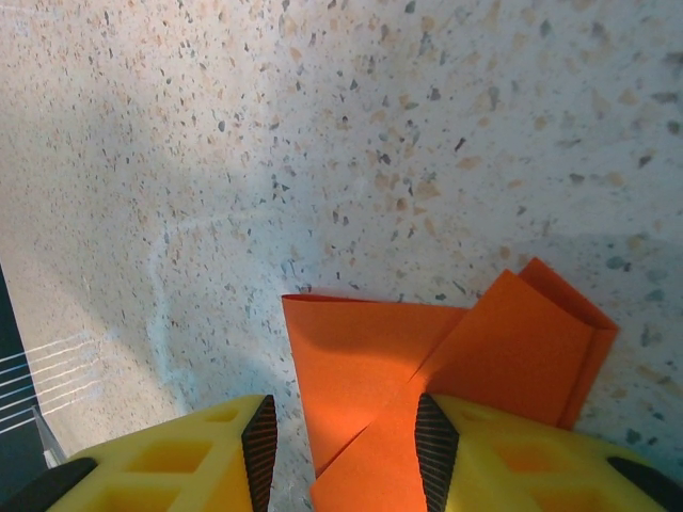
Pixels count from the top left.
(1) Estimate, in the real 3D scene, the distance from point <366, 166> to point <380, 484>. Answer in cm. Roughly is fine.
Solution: Looks like 8cm.
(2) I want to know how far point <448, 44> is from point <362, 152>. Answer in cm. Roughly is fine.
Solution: Straight line: 3cm.
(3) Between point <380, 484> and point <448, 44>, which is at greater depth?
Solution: Point <380, 484> is farther.
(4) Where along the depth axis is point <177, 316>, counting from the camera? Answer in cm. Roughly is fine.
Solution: About 18cm.
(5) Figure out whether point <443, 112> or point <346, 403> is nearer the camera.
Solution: Point <443, 112>.
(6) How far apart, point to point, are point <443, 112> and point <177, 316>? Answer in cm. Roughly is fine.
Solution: That's roughly 14cm.
